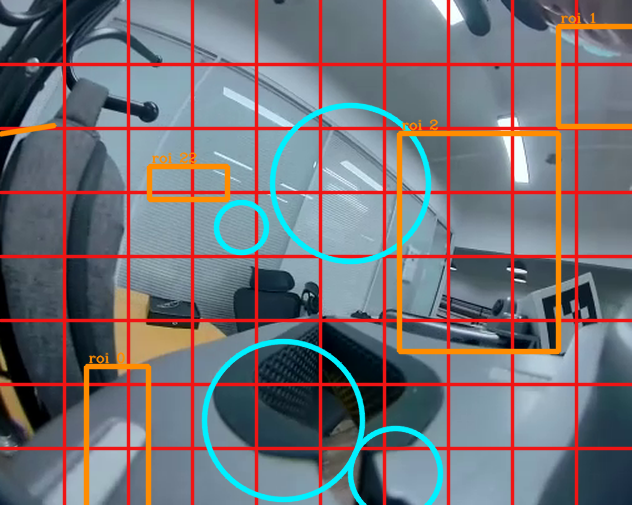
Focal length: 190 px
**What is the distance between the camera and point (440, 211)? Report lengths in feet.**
8.2 ft

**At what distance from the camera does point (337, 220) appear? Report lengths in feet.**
5.1 ft

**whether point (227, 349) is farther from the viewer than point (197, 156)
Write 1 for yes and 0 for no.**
0

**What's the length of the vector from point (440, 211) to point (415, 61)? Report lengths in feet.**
6.8 ft

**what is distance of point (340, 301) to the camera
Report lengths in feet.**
5.7 ft

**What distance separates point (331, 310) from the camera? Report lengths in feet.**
5.6 ft

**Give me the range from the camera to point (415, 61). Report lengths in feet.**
3.6 ft

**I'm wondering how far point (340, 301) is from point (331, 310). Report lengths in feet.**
0.4 ft

